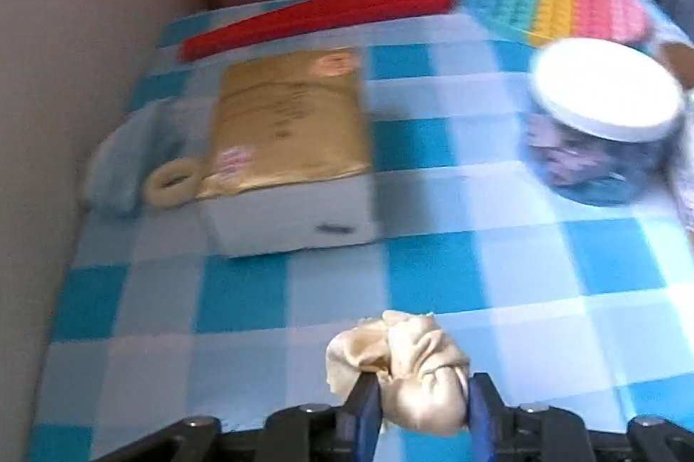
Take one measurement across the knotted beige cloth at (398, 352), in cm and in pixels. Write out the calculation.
True span: about 3.4 cm
Edge pixels: (391, 422), (403, 312)
Span in pixels = sqrt((403 - 391)^2 + (422 - 312)^2) = 111 px
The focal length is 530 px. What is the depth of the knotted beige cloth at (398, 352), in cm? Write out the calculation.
Distance = focal length * true span / span in pixels = 530 * 3.4 / 111 = 16.2 cm
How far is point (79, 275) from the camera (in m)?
0.31
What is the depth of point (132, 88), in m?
0.43
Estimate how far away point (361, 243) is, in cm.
31.6
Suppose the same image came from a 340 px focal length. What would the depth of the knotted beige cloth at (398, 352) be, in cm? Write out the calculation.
Distance = focal length * true span / span in pixels = 340 * 3.4 / 111 = 10.4 cm
